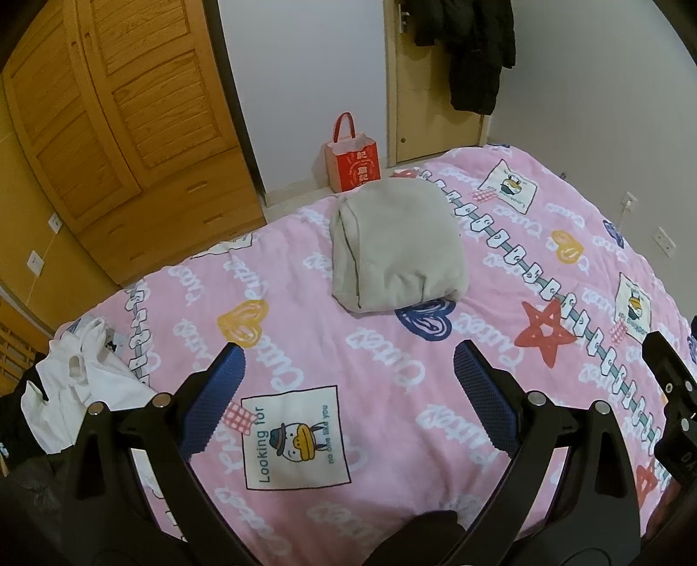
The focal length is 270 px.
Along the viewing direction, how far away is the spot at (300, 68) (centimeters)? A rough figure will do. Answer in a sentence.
Looking through the camera, the spot at (300, 68) is about 103 centimeters away.

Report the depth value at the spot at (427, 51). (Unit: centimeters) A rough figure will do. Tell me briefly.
The spot at (427, 51) sits 113 centimeters from the camera.

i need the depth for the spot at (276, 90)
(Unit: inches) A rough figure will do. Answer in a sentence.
The spot at (276, 90) appears at a camera distance of 42 inches.

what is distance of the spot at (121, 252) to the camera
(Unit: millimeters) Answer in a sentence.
The spot at (121, 252) lies at roughly 1118 millimeters from the camera.

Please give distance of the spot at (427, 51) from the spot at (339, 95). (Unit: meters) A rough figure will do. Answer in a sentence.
The direct distance between the spot at (427, 51) and the spot at (339, 95) works out to 0.63 meters.

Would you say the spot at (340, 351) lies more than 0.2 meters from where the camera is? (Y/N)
Y

